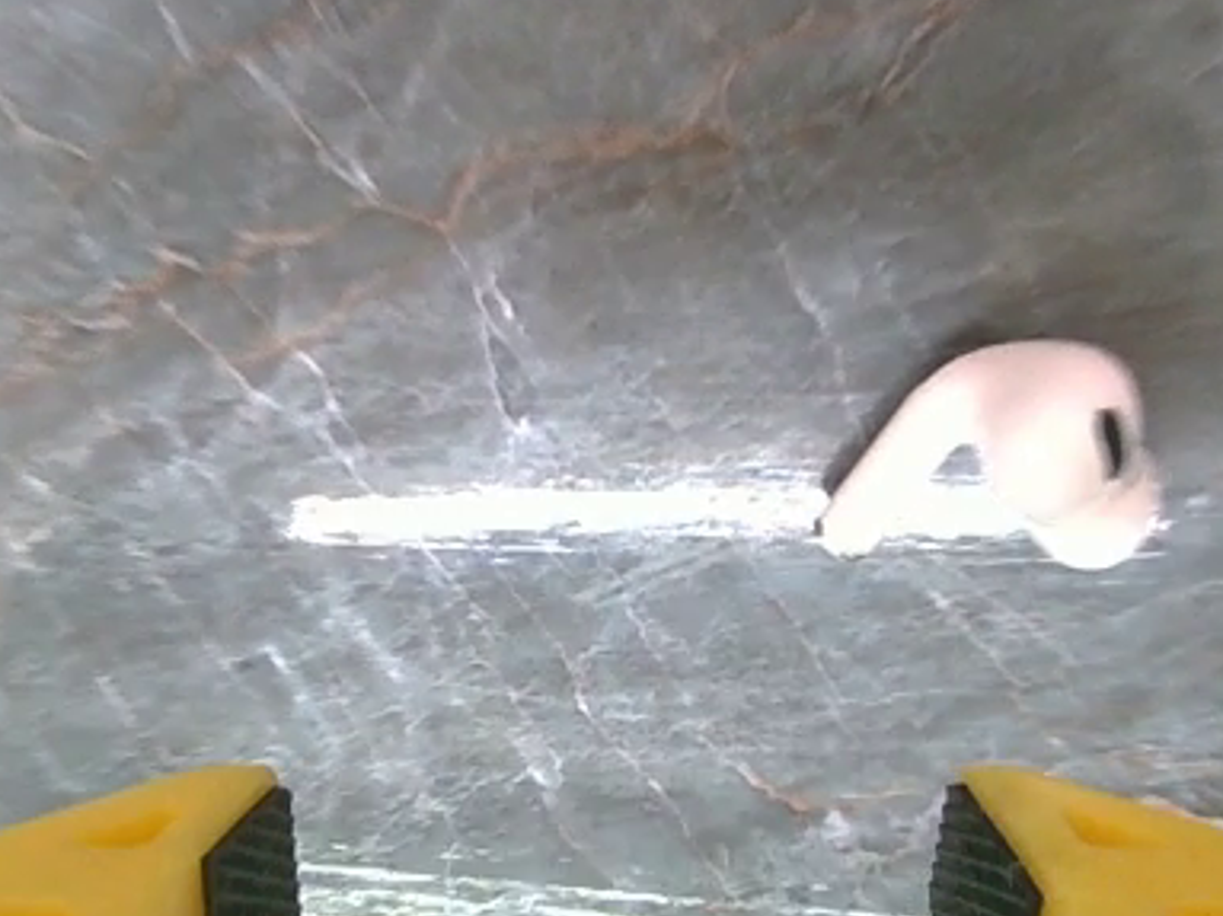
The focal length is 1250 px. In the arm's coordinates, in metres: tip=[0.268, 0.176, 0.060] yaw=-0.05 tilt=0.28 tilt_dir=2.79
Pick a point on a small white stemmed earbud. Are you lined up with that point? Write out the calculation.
Small white stemmed earbud: pixel (1048, 413)
Spot straight below the gripper: (726, 535)
Error right in the image: about 0.030 m
Error up in the image: about 0.023 m
Image right, in the arm's axes = (cos(yaw), sin(yaw)) = (cos(-0.05), sin(-0.05)) = (0.999, -0.050)
Image up, in the arm's axes = (-sin(yaw), cos(yaw)) = (0.050, 0.999)
Move = error right * image right + error up * image up = 0.030 * (0.999, -0.050) + 0.023 * (0.050, 0.999) = (0.031, 0.021) m
Target = tip + move = (0.268, 0.176) + (0.031, 0.021) = (0.299, 0.197) m
Distance to move = sqrt(0.031^2 + 0.021^2) = 0.037 m
Lined up (within 0.02 m)? 0.037 >= 0.02, so no
